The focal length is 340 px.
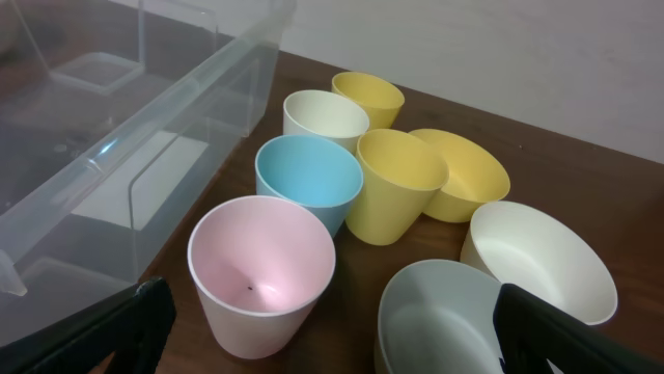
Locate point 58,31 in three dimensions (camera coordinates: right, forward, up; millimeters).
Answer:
(-307, 378, 174)

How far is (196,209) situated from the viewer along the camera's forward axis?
28.9cm

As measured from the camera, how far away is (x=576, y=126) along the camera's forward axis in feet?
1.897

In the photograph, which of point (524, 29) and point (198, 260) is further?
point (524, 29)

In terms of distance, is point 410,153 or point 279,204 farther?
point 410,153

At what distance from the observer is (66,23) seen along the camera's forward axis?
38.5 cm

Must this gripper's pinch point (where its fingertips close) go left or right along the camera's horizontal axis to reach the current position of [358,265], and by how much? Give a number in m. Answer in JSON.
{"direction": "right", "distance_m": 0.025}

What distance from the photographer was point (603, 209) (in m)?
0.438

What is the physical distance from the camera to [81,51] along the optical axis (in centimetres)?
41.7

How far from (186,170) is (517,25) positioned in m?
0.515

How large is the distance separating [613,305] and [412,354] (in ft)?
0.528

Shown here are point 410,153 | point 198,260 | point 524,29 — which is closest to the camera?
point 198,260

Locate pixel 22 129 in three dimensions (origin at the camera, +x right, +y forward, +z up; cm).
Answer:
(-28.3, 30.7, 5.2)

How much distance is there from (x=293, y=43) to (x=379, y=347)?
51.3 centimetres

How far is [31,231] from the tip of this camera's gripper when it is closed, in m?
0.096

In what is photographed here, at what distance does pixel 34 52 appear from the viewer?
359mm

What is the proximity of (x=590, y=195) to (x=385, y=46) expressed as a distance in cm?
37.2

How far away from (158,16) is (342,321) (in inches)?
15.37

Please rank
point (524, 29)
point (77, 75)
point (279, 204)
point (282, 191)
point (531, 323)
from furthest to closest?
point (524, 29), point (77, 75), point (282, 191), point (279, 204), point (531, 323)

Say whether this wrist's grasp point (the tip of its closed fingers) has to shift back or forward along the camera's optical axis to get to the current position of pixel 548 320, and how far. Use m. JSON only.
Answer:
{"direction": "back", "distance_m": 0.022}

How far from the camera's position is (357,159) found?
0.842 ft

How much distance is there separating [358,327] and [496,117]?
1.582 ft

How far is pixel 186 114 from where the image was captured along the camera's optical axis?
195 millimetres

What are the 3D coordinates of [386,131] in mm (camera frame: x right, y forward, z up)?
(50, 290, 47)

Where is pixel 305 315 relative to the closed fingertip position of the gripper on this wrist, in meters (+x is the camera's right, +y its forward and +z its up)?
(-0.012, 0.082, -0.033)

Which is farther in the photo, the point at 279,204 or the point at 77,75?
the point at 77,75

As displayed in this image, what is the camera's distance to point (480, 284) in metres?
0.245
